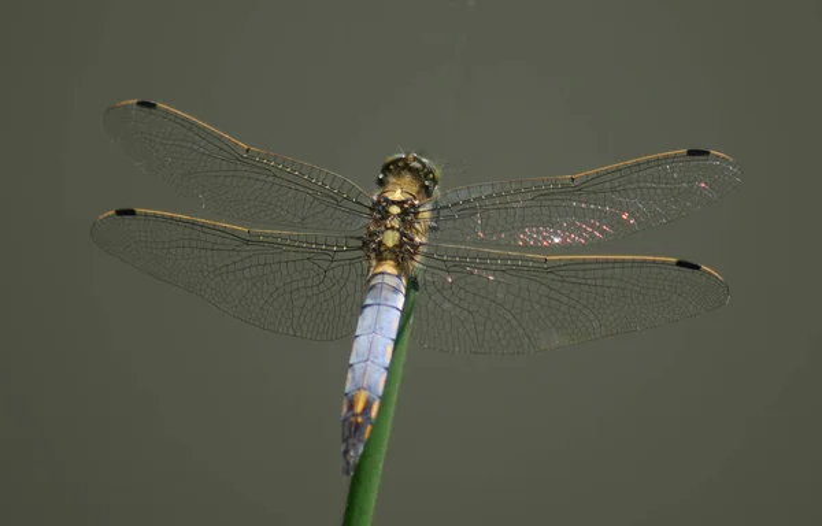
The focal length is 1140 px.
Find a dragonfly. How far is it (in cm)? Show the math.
Position in the image: (410, 243)
Edges: (92, 226), (722, 281)
Size in pixels = sqrt((722 - 92)^2 + (281 - 226)^2) = 632 px
Real size: about 7.5 cm
Distance = focal length * real size / size in pixels = 1140 * 7.5 / 632 = 13.5 cm
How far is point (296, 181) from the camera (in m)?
0.14
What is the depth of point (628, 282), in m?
0.13
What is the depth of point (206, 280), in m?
0.14
